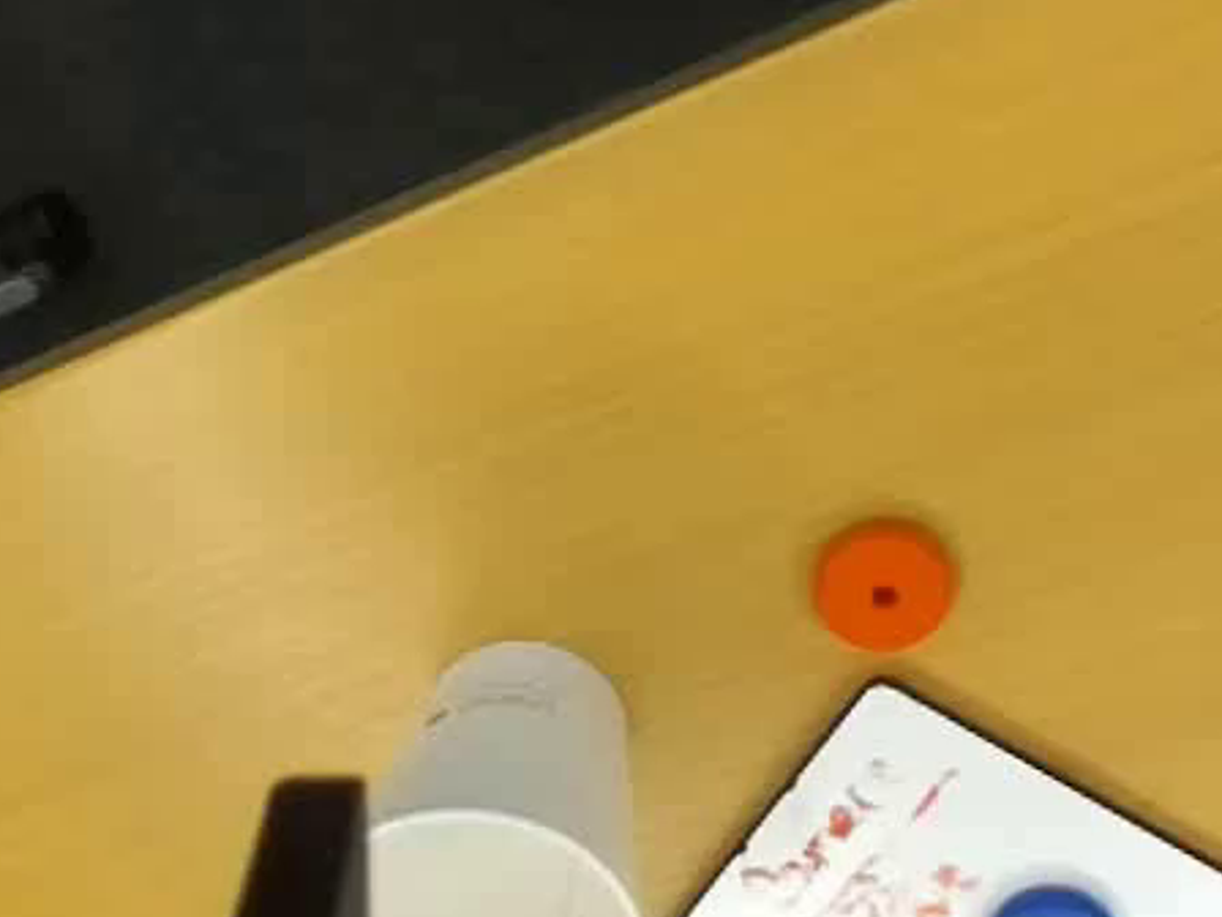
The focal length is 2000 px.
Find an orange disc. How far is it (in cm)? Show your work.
Pixel: (882, 574)
Edge pixels: (816, 586), (953, 586)
Apparent span = 953 - 816 = 137 px
Physical span: about 3.6 cm
Depth = focal length * physical span / apparent span = 2000 * 3.6 / 137 = 52.6 cm
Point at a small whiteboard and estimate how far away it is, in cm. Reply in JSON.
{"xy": [917, 828], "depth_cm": 57.9}
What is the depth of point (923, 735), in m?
0.564
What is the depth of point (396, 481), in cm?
55.8
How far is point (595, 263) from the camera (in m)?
0.519
